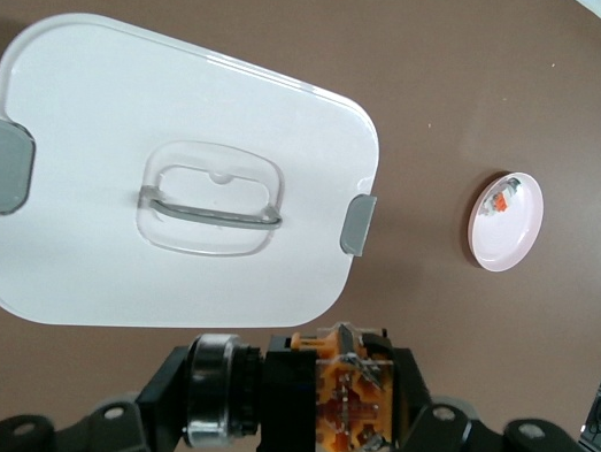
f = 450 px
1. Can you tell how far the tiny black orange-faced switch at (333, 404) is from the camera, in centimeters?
13.0
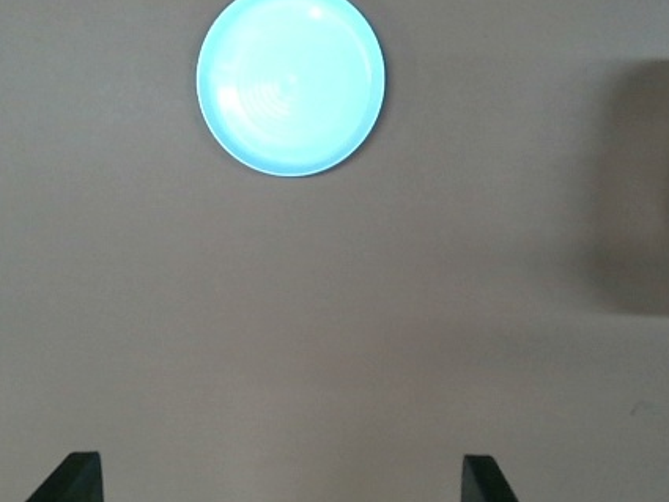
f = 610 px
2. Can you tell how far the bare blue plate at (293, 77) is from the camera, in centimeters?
61.2
